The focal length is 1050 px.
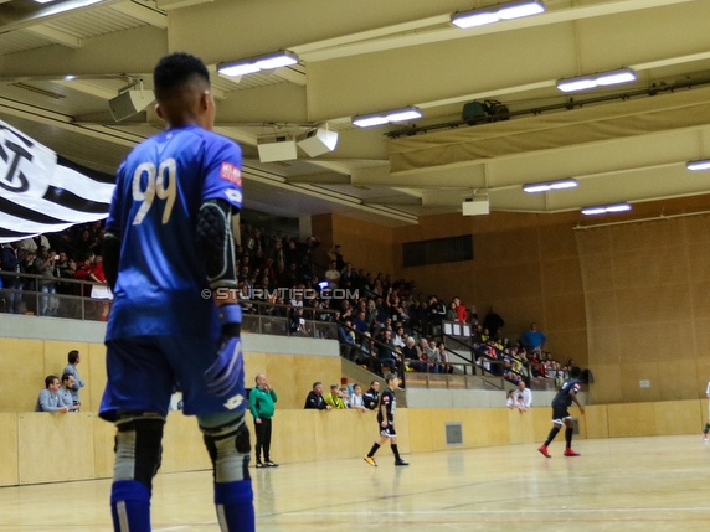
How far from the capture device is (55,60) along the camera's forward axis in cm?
1950

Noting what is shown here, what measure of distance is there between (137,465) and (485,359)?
3398 centimetres

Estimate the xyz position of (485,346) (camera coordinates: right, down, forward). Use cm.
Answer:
(467, 290, 3807)

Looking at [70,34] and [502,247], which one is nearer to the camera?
[70,34]

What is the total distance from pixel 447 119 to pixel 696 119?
19.1 feet

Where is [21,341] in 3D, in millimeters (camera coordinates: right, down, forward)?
(-6542, 1484, 20264)

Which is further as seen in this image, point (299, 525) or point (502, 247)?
point (502, 247)

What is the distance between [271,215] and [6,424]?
2084cm

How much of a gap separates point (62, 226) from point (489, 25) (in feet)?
28.5

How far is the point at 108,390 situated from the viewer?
3.68 meters

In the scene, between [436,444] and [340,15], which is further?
[436,444]

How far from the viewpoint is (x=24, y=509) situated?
11.1 metres

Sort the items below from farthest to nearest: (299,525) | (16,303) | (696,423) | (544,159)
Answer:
(696,423) > (544,159) > (16,303) > (299,525)

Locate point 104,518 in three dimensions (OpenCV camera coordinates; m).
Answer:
(-2.16, 2.19, 8.95)

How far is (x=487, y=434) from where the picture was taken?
34.1 metres

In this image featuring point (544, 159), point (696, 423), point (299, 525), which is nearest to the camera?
point (299, 525)

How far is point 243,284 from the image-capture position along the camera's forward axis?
27.8 meters

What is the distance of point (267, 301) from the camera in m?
28.4

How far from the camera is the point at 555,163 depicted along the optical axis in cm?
2891

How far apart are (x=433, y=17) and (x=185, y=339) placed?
1350 centimetres

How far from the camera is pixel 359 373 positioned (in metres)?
30.9

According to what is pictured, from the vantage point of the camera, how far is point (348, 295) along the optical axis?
34710 millimetres

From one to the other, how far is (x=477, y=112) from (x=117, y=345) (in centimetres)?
2235
